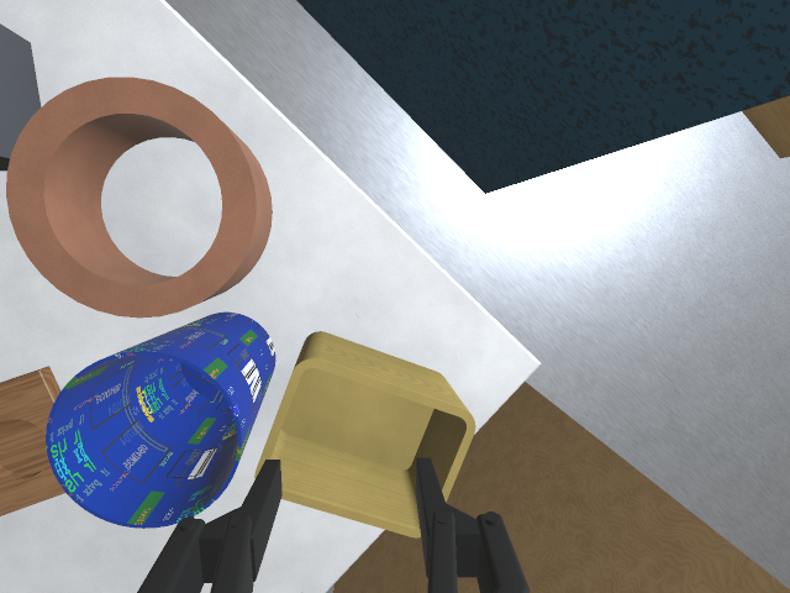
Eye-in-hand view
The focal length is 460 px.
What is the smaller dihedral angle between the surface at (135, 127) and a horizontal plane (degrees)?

90

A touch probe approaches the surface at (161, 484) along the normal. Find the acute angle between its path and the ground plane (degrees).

2

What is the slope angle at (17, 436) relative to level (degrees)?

0

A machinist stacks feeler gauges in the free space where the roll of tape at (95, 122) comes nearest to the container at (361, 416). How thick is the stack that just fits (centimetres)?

5.0

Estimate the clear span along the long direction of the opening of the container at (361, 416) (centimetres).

8.3

